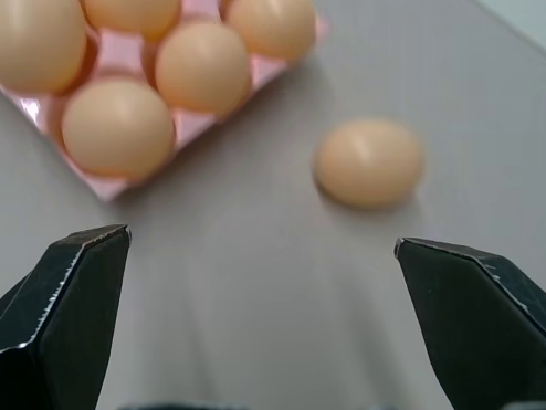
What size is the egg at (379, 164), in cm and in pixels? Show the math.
Real size ≈ 4.6 cm
Endpoints: (314, 164), (423, 164)
Size in pixels = 423 − 314 = 109 px
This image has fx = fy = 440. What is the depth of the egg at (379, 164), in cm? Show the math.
Distance = focal length × real size / size in pixels = 440 × 4.6 / 109 = 18.6 cm
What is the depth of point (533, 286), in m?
0.068
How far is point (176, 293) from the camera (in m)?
0.176
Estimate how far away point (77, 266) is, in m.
0.069
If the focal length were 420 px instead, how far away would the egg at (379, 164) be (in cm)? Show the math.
Distance = focal length × real size / size in pixels = 420 × 4.6 / 109 = 17.7 cm
